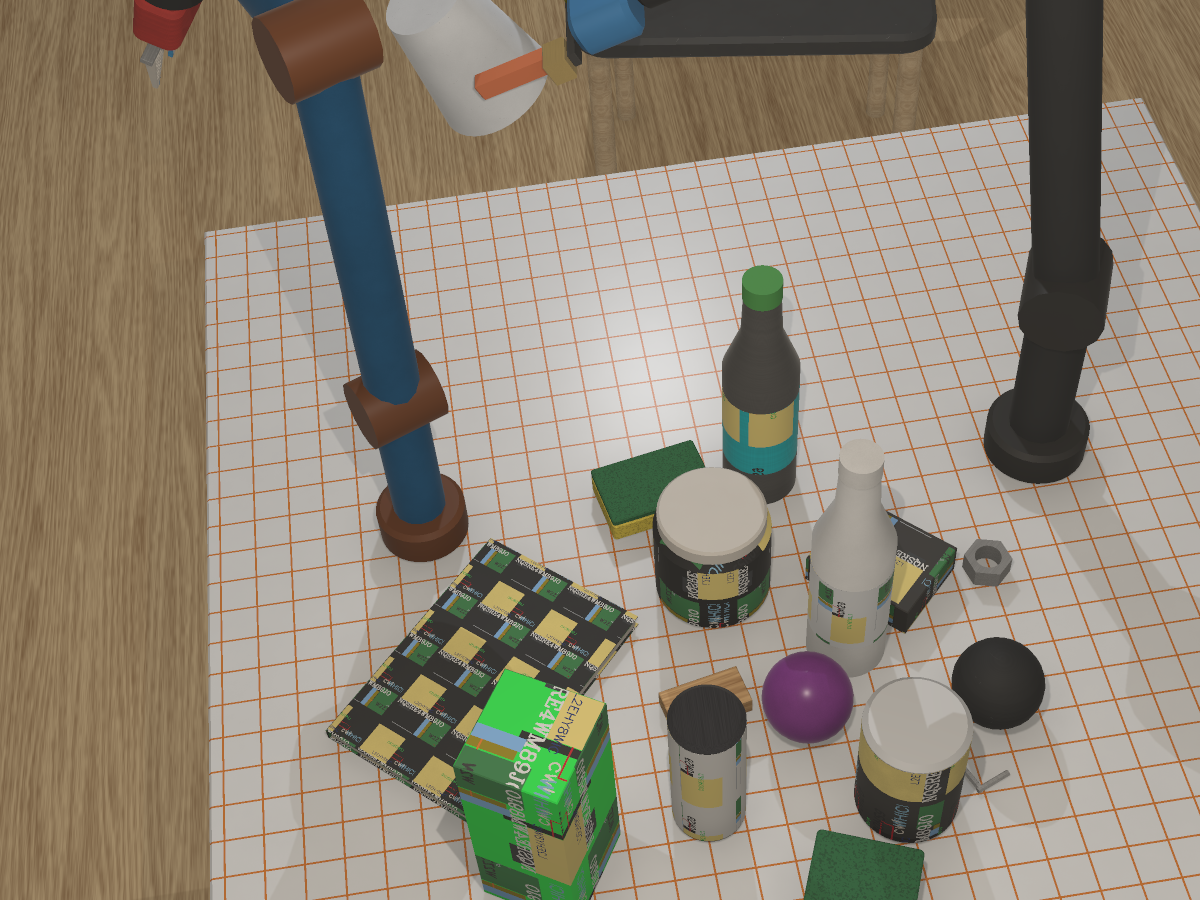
The distance between the camera and the sponge located at (x=640, y=486) comes out to five feet.
The estimated depth of the spot at (x=326, y=223) from the camera is four feet.
Seen from the camera, the nut located at (x=988, y=552) lies at a depth of five feet.
The 3D distance between the sponge located at (x=640, y=486) and the nut located at (x=988, y=552) comes to one foot.
When the spot at (x=1016, y=17) and the ball located at (x=807, y=697) are compared by camera distance, the farther is the spot at (x=1016, y=17).
The spot at (x=1055, y=445) has a depth from the camera of five feet.
Depth-wise, of the spot at (x=959, y=430) and the spot at (x=54, y=40), the nearer is the spot at (x=959, y=430).
